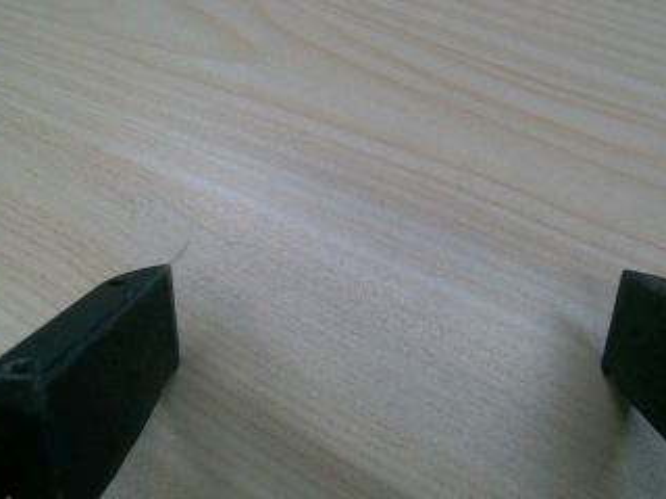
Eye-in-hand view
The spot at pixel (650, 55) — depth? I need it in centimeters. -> About 14 cm.
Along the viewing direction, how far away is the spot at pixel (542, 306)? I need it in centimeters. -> About 10 cm from the camera.
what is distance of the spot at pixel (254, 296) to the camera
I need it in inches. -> It's roughly 4 in from the lens.
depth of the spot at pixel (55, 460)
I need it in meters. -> 0.05 m.
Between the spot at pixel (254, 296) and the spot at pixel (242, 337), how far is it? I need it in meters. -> Around 0.01 m.
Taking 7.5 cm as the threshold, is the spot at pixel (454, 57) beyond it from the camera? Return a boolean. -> True
